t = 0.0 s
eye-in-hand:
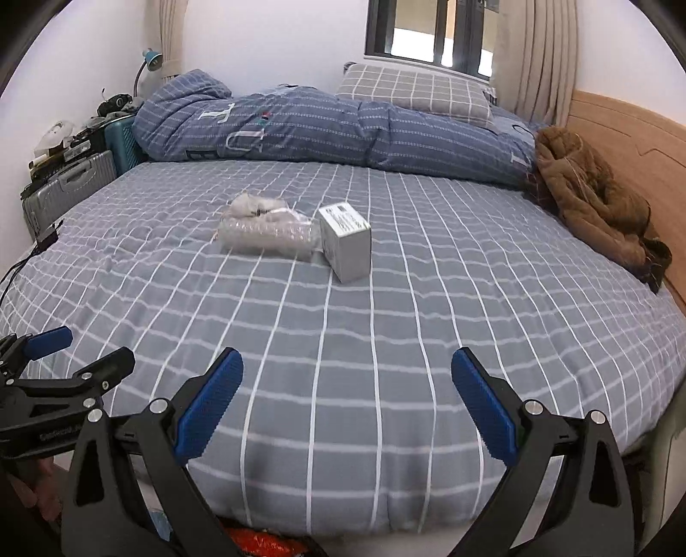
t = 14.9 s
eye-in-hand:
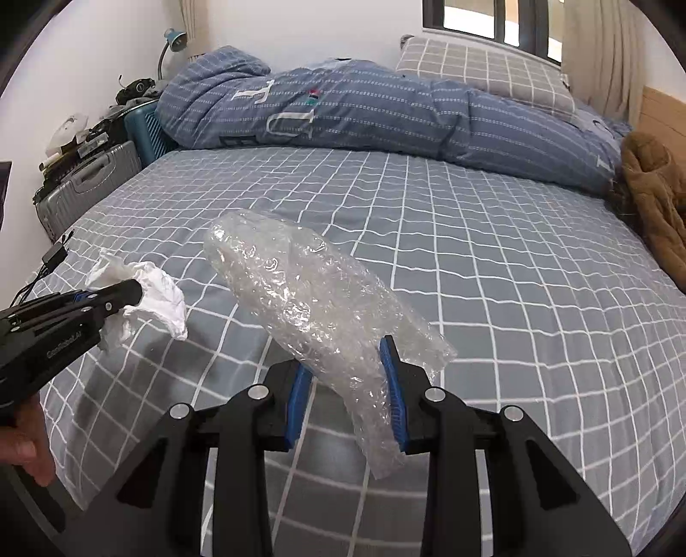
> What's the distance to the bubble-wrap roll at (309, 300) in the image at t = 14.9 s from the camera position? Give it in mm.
Around 109 mm
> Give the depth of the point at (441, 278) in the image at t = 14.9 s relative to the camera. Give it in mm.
Around 281 mm
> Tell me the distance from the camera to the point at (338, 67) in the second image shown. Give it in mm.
Around 561 mm
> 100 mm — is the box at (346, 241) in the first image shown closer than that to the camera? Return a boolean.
False
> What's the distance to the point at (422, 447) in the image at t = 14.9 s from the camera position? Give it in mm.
Around 60 mm
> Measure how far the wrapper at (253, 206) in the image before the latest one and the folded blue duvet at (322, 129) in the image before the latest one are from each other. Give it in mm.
Around 513 mm
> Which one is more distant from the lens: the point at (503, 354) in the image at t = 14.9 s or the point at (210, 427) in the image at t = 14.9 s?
The point at (503, 354) in the image at t = 14.9 s
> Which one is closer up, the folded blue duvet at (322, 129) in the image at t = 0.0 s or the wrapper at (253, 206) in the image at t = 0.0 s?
The wrapper
